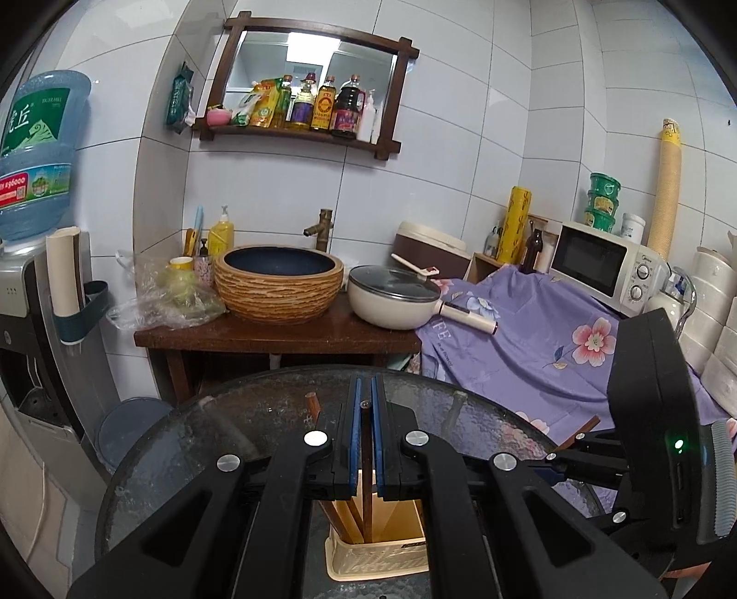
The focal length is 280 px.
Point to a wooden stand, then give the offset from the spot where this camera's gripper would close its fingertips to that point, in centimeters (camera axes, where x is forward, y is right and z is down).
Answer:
(277, 334), offset (54.7, -22.6, 2.3)

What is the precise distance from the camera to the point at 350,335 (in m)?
0.752

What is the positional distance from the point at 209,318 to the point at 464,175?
3.756ft

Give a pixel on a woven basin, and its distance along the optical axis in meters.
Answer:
[279,288], 0.644 meters

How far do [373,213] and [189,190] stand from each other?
726 millimetres

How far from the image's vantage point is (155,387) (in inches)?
26.19

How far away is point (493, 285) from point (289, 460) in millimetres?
1147

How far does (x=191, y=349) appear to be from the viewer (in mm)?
601

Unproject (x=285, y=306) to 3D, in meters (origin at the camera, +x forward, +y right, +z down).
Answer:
(0.673, -0.203, -0.013)

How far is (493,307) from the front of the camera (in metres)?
0.849

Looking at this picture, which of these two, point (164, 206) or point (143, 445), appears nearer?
point (143, 445)

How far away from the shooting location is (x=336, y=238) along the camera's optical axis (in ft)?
3.524

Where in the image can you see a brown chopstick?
(366, 489)

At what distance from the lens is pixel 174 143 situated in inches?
23.77

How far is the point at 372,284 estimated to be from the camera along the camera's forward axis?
772 mm

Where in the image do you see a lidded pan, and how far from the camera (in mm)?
(392, 300), 736 mm

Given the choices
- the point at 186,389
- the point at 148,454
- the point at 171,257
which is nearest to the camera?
the point at 148,454

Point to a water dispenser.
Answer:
(28, 277)

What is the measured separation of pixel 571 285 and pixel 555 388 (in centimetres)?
42.6

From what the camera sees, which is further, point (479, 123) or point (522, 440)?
point (479, 123)

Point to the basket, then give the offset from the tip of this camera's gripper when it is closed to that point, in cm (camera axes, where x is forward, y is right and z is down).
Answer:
(378, 553), offset (2.4, 0.8, 14.8)

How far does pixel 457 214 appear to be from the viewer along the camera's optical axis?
1.184m

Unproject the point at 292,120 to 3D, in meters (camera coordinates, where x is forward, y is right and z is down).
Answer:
(0.762, -0.252, -0.633)
